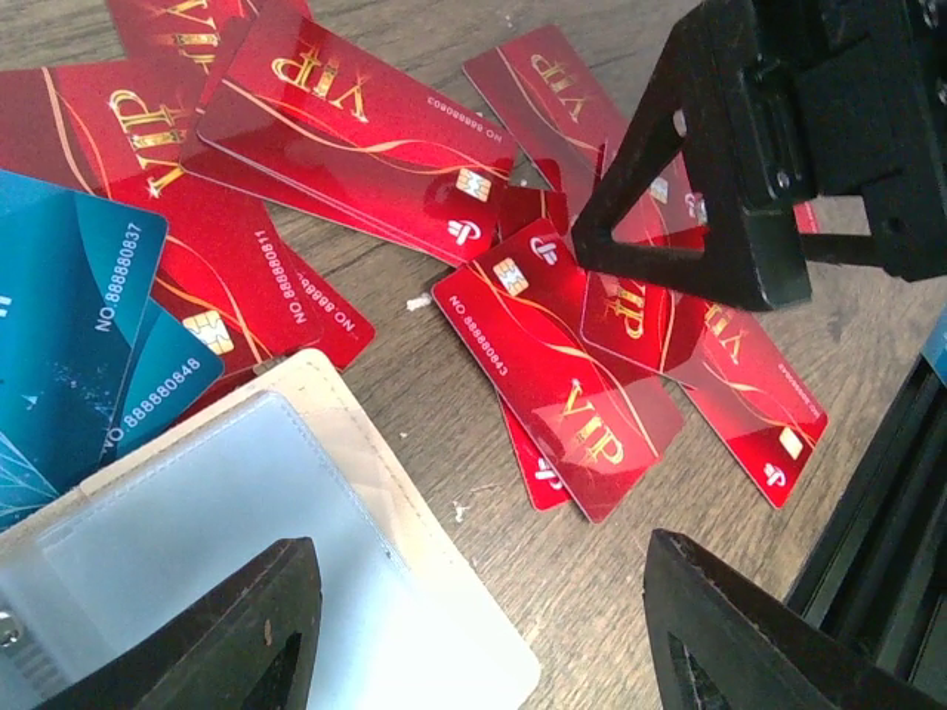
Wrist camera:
Operator: How far would my fingertips travel in a straight line to get to the card holder at pixel (373, 619)?
(A) 5.1 centimetres (B) 8.1 centimetres
Robot: A
